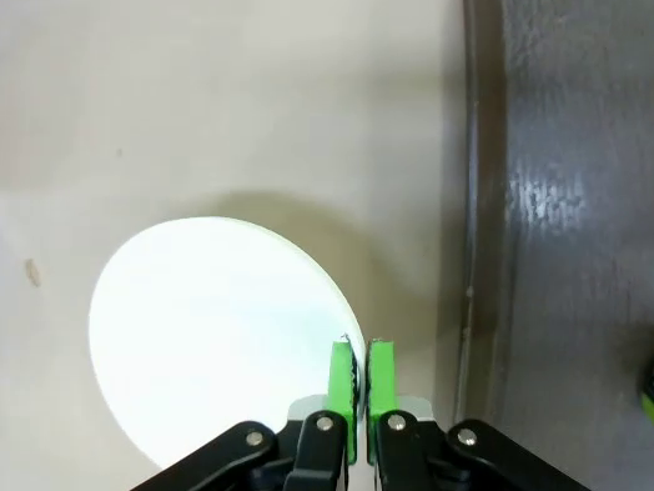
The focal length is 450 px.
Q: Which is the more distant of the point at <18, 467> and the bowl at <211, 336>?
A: the point at <18, 467>
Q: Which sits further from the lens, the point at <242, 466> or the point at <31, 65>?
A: the point at <31, 65>
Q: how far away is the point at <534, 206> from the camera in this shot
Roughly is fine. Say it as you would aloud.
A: one hundred sixty-five millimetres
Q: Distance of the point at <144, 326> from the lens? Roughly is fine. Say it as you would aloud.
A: one hundred eighty millimetres
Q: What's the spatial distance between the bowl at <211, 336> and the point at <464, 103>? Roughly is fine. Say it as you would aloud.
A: one hundred thirty-seven millimetres
